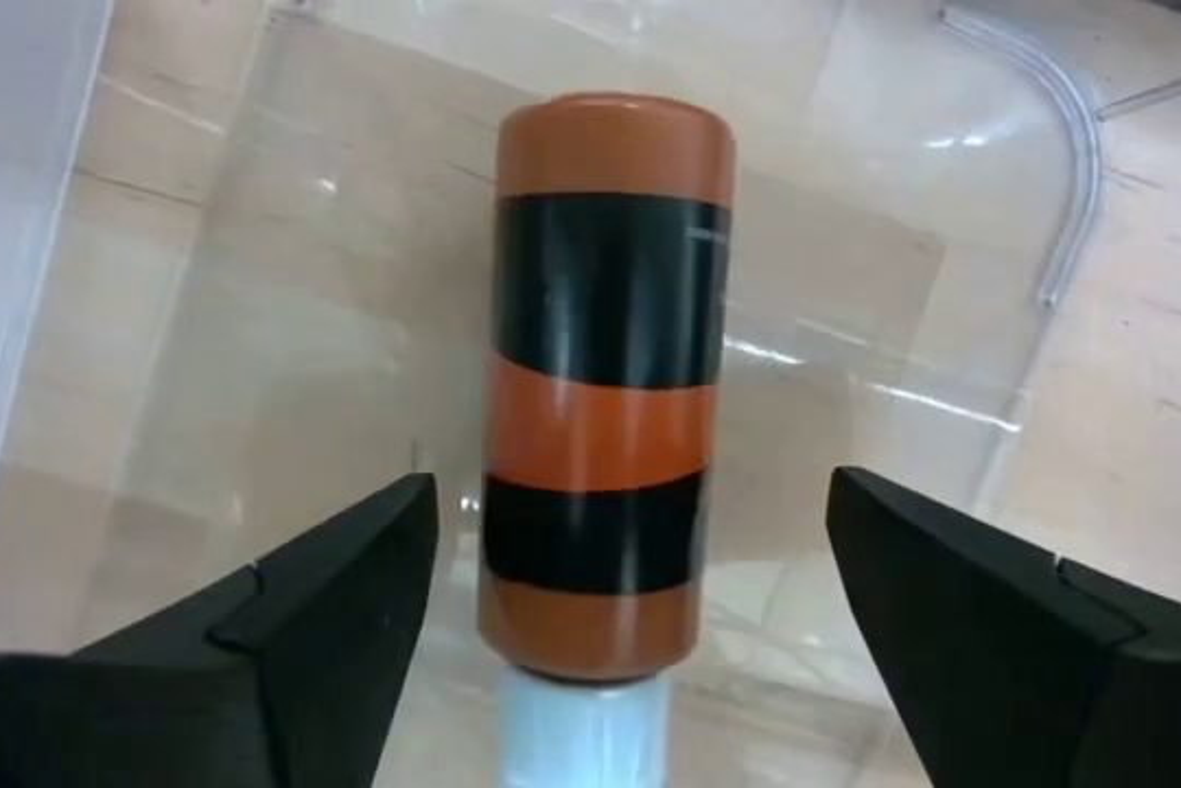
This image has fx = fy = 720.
how long is the small brown-and-black tube at column 617, row 163 actually, not in the image
Round it.
0.07 meters.

Looking at the small brown-and-black tube at column 617, row 163, how wide is it? Round it.
0.03 meters.

What's the camera depth reading for the small brown-and-black tube at column 617, row 163? Round it.
0.09 meters.

